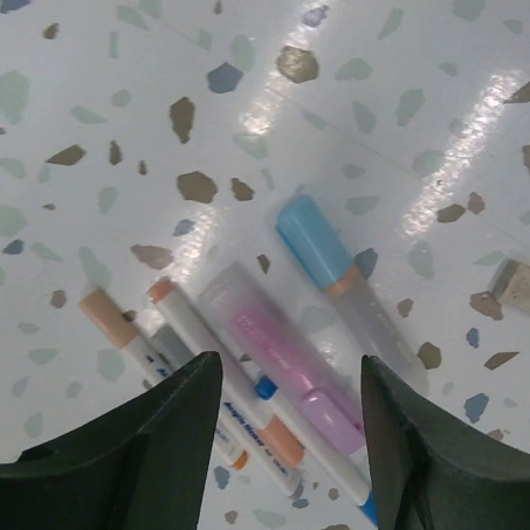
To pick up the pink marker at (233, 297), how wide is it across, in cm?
3 cm
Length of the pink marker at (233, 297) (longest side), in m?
0.12 m
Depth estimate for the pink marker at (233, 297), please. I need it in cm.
23 cm
